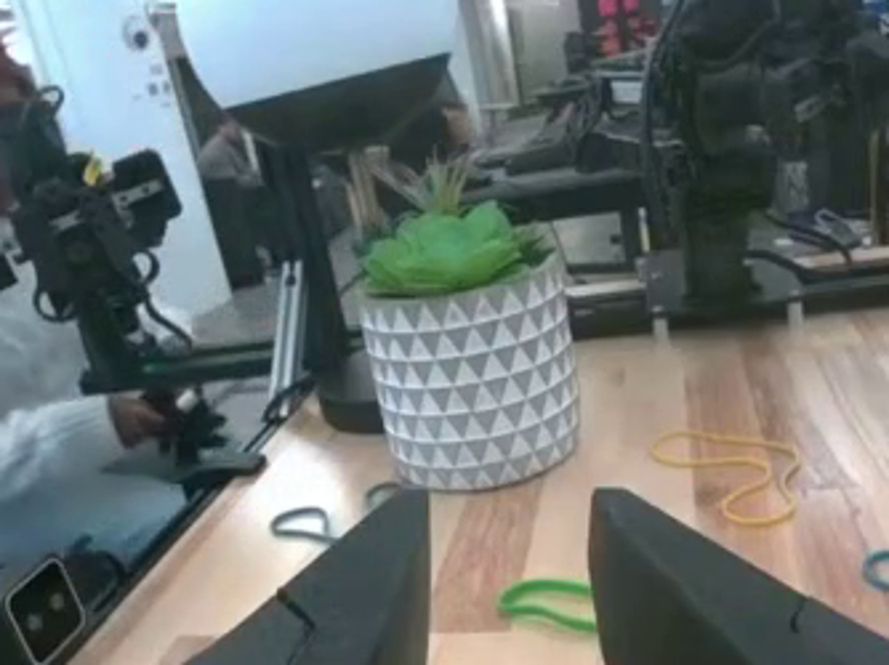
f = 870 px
**What distance lies between the patterned white pot at (469, 352) and the tips of the gripper (mm)?**
398 mm.

